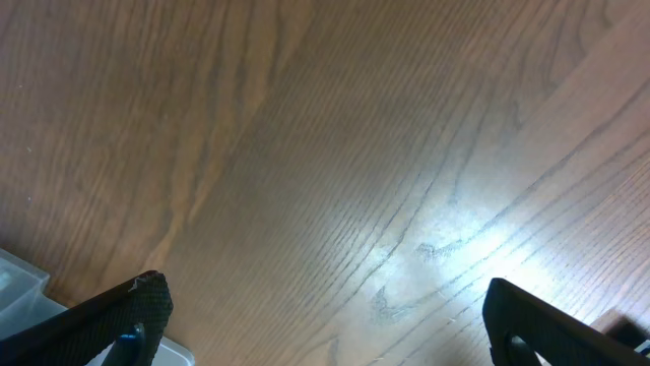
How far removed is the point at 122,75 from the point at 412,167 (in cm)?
24.5

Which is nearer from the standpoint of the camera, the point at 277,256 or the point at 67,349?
the point at 67,349

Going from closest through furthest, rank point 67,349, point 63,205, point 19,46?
point 67,349 < point 19,46 < point 63,205

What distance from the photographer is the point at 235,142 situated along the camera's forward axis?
272 millimetres

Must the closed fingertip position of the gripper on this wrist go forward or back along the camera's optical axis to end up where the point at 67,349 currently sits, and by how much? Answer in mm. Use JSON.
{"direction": "back", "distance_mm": 29}

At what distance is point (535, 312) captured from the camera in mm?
70

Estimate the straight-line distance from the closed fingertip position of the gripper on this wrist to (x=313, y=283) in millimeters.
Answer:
223

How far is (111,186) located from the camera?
292mm

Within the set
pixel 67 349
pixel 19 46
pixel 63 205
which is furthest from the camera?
pixel 63 205

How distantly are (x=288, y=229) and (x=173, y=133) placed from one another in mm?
127

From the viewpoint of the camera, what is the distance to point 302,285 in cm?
31.1

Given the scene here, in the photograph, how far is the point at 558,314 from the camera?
0.068 meters

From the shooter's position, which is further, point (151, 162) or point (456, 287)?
point (456, 287)

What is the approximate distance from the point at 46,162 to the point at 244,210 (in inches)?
7.10

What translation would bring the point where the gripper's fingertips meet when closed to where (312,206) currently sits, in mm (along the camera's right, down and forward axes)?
(-8, -13, 191)

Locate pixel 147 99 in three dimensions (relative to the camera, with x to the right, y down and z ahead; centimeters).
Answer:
(-14.1, -6.7, 26.5)

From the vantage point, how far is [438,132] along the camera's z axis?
261 mm

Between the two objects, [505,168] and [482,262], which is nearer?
[505,168]

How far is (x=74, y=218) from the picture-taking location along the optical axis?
304 millimetres

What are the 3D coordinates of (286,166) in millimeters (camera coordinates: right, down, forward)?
(-29, -13, 276)

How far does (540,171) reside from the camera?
10.48 inches

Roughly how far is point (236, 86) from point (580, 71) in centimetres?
26.0

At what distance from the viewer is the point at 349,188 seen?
27.9 cm

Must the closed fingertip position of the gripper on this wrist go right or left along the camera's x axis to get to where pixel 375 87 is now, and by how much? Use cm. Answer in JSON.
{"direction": "right", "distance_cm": 4.1}

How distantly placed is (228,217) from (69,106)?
0.522 ft

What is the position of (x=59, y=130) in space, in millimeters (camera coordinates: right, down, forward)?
(-224, -44, 278)

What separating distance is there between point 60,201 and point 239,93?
0.656 feet
